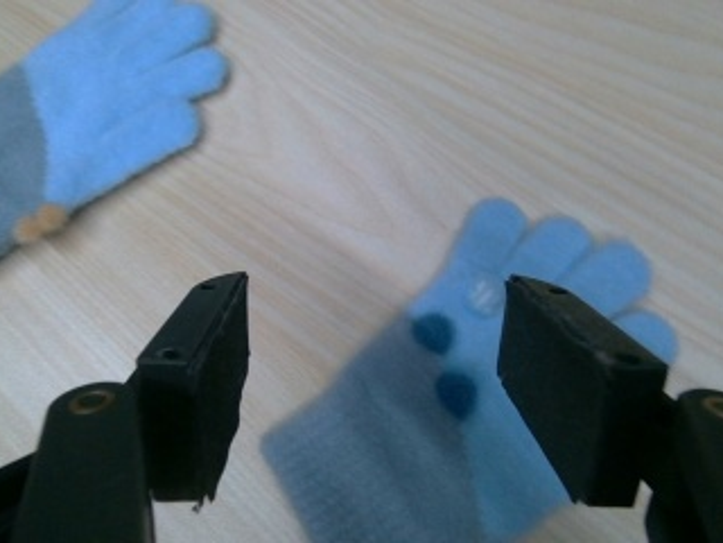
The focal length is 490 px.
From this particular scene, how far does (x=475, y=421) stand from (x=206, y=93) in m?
0.16

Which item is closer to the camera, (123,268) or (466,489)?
(466,489)

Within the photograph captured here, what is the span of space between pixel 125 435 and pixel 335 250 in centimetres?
12.0

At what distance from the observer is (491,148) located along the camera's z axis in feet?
0.59

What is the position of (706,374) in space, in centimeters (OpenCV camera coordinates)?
(10.5, 3.2, 15.7)

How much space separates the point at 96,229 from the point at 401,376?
0.417 ft

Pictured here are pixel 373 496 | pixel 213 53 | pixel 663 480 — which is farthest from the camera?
pixel 213 53

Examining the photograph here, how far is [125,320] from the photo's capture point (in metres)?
0.17

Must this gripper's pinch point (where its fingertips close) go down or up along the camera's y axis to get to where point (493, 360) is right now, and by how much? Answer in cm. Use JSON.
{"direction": "down", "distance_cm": 2.0}

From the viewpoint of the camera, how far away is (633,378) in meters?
0.07

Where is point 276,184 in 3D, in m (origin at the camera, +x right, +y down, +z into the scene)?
(-0.032, -0.033, 0.182)

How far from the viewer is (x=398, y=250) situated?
6.81 inches

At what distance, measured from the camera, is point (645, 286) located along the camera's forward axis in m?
0.16

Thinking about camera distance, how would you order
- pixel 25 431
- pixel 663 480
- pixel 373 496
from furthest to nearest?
pixel 25 431 → pixel 373 496 → pixel 663 480

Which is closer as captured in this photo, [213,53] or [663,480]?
[663,480]

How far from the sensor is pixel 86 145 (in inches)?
7.01

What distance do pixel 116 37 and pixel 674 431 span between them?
223mm

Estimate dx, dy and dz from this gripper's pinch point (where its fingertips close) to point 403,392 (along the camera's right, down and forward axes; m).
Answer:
(0.011, 0.029, 0.035)

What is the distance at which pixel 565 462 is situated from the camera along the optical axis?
0.08m

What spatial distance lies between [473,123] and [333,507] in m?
0.14

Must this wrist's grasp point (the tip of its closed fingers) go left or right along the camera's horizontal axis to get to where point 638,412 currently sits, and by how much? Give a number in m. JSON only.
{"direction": "right", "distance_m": 0.037}

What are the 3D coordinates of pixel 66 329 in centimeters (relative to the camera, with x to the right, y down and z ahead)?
(-10.8, 2.1, 17.1)

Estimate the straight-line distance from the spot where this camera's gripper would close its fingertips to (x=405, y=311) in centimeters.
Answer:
4.8

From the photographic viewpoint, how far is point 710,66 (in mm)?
185

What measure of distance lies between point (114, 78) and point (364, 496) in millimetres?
178

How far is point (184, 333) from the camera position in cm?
7.5

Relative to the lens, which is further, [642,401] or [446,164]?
[446,164]
